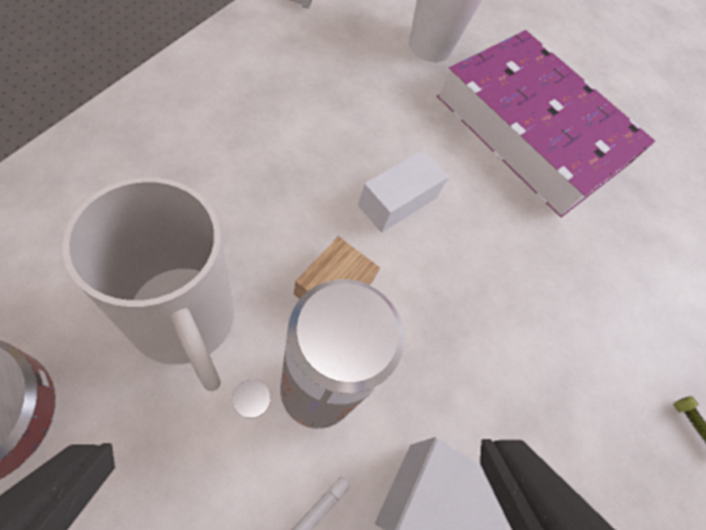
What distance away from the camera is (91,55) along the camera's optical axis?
1366 mm

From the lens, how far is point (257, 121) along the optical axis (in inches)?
16.26

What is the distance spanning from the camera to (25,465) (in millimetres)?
263

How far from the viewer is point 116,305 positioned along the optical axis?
0.208 metres

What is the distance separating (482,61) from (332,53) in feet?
0.496

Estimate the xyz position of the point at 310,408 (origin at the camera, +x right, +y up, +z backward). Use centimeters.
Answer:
(-2.3, -7.6, -23.5)

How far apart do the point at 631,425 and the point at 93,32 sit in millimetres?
1710

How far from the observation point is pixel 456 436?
1.036ft

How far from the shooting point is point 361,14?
1.664ft

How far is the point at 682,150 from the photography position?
0.496m

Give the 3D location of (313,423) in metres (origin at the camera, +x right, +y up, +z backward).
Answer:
(-0.025, -0.098, -0.274)

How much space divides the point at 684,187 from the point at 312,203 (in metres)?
0.388

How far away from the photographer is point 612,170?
0.412 m

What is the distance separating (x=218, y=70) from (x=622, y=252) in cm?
41.7
